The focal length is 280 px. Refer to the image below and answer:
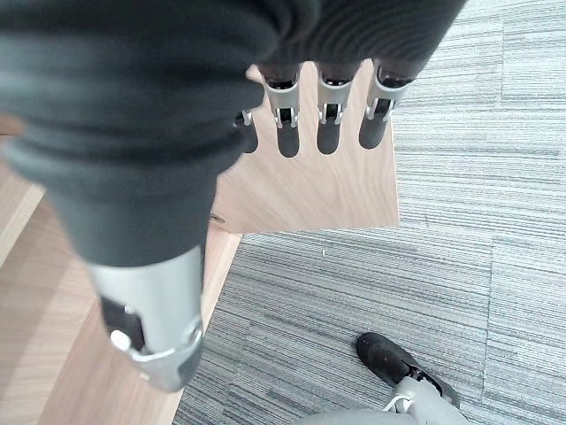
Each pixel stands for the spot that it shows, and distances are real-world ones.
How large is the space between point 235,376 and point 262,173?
0.44 meters

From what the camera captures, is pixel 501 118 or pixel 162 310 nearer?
pixel 162 310

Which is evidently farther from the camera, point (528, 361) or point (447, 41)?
point (447, 41)

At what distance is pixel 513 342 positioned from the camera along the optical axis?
467 millimetres

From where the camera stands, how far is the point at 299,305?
0.63 meters

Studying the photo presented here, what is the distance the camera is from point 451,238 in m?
0.57

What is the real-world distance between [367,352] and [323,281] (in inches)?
6.57

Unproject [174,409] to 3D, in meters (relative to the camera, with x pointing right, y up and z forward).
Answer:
(-0.206, -0.398, 0.611)

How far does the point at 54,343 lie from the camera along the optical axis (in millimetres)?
543

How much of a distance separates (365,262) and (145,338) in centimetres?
60.0

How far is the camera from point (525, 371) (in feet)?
1.46

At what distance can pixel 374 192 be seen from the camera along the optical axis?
515 millimetres

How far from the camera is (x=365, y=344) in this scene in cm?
53.0

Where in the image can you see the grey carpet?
[495,222]

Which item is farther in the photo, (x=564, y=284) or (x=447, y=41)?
(x=447, y=41)

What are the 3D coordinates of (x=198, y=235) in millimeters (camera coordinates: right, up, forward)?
(-16, -2, 64)

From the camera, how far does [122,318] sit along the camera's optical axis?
0.07m

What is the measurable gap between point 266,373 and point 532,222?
60.1 centimetres
